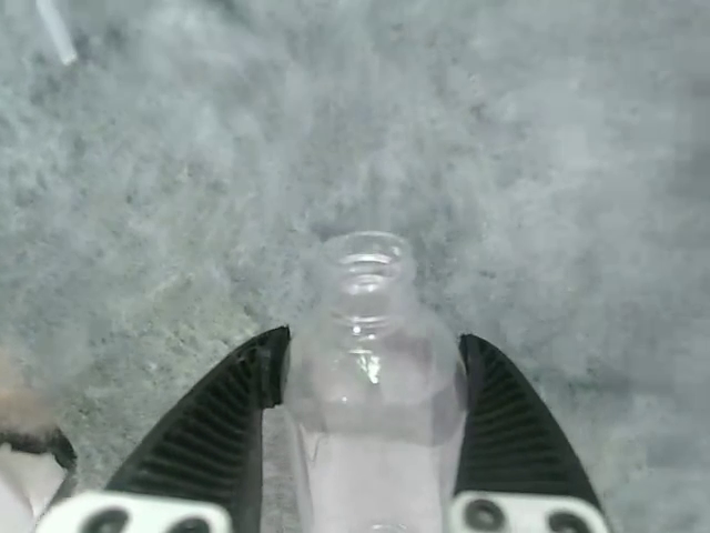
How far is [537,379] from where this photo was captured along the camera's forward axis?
152 mm

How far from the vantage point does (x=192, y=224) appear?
13.6 centimetres

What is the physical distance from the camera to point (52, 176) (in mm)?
131

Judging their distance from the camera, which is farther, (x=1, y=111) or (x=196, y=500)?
(x=1, y=111)

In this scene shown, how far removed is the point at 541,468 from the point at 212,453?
2.30 inches

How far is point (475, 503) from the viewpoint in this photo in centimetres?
7.9

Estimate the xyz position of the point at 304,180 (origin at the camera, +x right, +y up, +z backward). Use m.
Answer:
(-0.016, 0.022, -0.129)

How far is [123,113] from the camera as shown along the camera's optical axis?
124 millimetres

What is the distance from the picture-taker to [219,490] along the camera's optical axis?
8.3 centimetres

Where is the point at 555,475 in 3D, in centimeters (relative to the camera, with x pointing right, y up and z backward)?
(3.2, -3.5, -8.5)

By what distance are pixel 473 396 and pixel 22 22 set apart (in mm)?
134

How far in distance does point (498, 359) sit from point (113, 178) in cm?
10.8

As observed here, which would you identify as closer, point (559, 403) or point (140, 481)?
point (140, 481)

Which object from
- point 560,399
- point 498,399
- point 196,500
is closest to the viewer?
point 196,500

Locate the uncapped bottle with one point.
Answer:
(366, 279)

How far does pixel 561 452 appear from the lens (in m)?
0.090

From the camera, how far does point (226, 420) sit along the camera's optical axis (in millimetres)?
99
